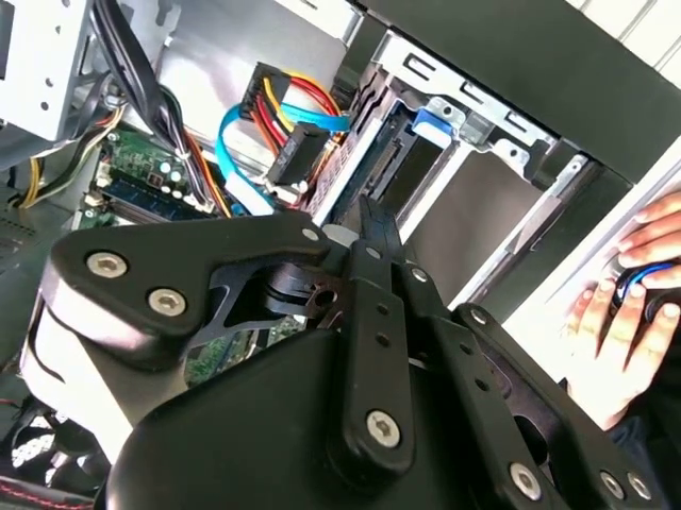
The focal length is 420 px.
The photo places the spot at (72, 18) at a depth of 0.15 metres.
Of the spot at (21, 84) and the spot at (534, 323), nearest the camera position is the spot at (21, 84).
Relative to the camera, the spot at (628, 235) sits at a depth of 0.39 metres.
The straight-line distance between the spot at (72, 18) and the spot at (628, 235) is 0.44 metres.
